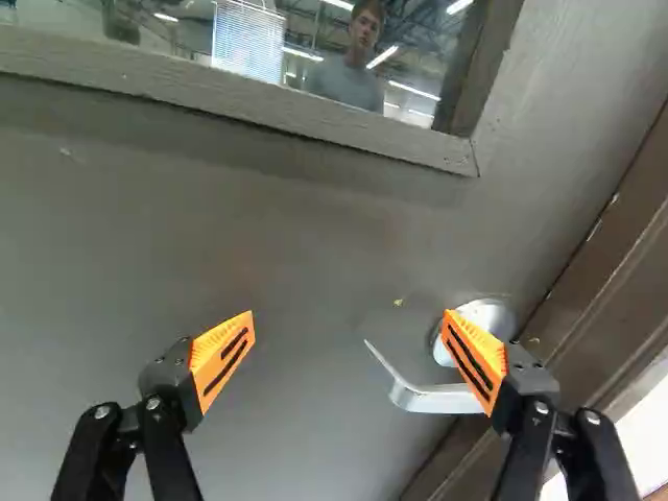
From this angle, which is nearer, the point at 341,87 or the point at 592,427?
the point at 592,427

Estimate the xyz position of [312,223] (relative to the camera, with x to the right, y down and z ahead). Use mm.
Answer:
(-22, -25, 170)

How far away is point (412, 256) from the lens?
0.648ft

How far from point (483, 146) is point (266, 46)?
140 millimetres

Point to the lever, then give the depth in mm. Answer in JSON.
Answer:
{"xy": [434, 398], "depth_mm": 175}

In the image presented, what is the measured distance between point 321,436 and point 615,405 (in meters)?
0.280

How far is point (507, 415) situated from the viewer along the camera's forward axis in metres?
0.110

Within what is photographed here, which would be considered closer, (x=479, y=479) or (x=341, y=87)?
(x=341, y=87)

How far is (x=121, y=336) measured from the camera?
0.603ft

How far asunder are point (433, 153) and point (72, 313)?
0.270 meters

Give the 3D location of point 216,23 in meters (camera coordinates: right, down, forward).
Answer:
(-0.065, -0.122, 0.124)

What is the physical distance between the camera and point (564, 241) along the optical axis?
0.713ft

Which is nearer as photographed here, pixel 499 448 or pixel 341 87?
pixel 341 87

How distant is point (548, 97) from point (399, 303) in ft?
0.583

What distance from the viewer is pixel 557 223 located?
0.208 metres

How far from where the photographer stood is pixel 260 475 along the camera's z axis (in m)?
0.304

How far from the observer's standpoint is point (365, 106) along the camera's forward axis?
0.152 metres

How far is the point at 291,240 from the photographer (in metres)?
0.173
